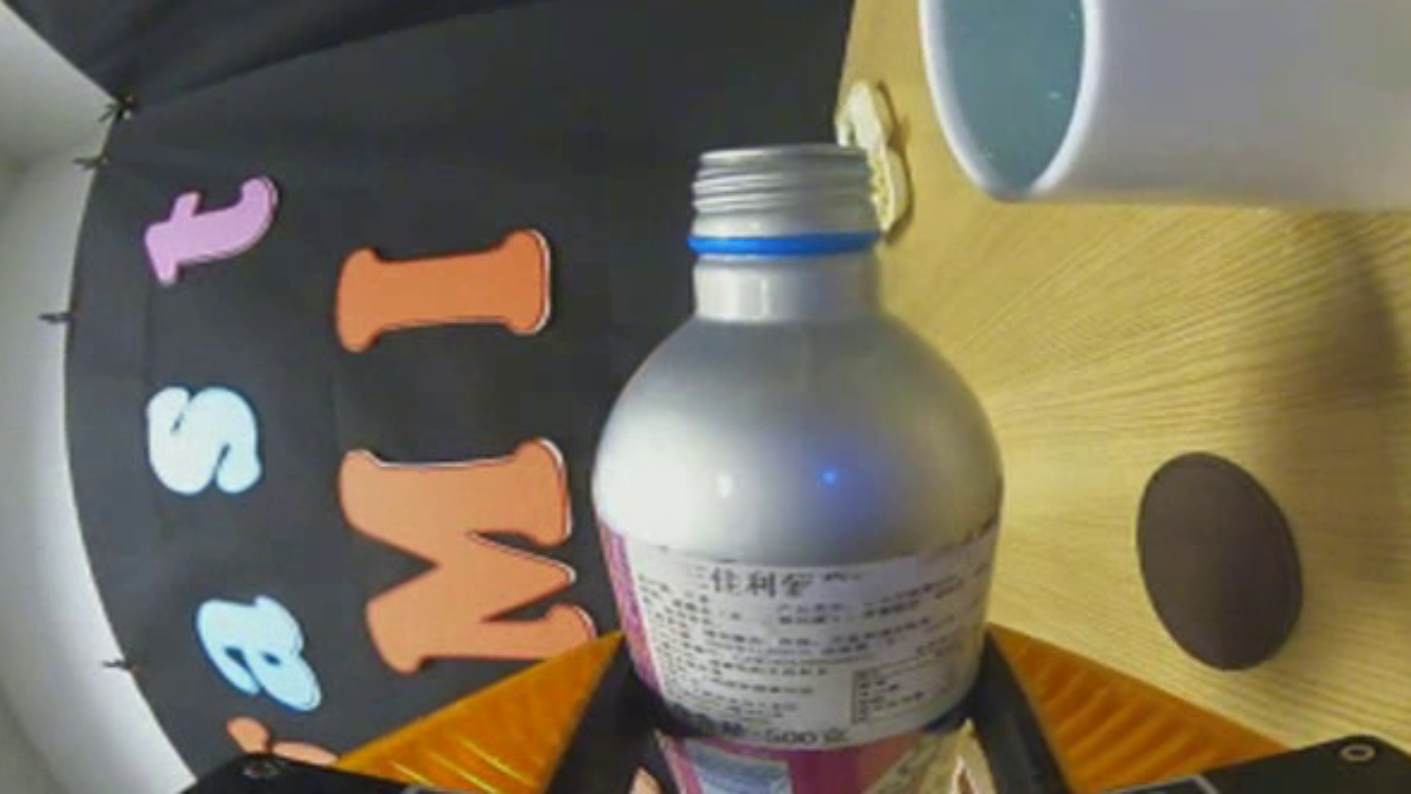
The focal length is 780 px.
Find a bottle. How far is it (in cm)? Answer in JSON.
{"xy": [799, 481], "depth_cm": 9.6}
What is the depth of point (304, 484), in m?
0.736
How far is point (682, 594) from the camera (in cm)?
10.2
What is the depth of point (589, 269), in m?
0.763
